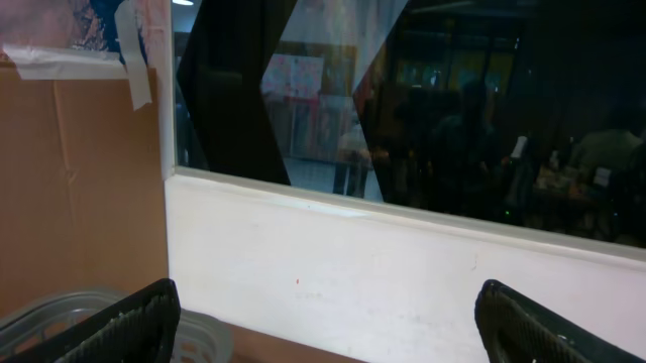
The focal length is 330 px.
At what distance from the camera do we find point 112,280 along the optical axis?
26.23 inches

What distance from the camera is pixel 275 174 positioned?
29.41 inches

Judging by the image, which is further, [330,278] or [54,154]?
[330,278]

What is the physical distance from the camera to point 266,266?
771mm

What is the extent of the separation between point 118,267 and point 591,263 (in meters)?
0.923

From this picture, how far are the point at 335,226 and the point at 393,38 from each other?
39.0 centimetres

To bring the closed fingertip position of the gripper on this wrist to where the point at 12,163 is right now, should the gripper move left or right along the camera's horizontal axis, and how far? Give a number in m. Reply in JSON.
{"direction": "left", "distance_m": 0.445}

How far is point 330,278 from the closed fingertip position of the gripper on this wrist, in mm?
667

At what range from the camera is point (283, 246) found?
74.7 centimetres

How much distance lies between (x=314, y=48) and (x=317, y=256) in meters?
0.440

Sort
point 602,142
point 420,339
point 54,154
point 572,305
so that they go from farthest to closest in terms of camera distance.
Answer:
point 420,339
point 572,305
point 602,142
point 54,154

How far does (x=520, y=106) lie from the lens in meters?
0.589

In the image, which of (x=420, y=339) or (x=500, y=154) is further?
(x=420, y=339)

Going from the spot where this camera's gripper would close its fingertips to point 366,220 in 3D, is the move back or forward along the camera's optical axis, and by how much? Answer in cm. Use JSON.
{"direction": "forward", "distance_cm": 58.7}

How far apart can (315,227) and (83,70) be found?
1.665ft

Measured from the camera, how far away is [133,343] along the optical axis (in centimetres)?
7.5

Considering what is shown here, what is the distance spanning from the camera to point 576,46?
547mm

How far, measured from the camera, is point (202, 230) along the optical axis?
0.792m

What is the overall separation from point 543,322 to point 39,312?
1.971 feet

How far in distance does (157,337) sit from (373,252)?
638mm

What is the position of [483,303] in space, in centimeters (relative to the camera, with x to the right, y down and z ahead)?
(4.5, 3.5, 9.3)

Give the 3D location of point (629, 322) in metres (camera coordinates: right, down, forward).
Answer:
(0.564, 0.260, 0.602)

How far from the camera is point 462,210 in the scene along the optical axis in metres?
0.660

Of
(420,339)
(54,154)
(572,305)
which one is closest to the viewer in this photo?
(54,154)

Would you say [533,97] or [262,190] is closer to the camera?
[533,97]

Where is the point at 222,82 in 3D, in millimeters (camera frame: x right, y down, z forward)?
(-227, -222, 725)

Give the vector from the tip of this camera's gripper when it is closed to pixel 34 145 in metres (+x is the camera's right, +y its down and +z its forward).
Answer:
(-0.435, -0.088, 0.392)
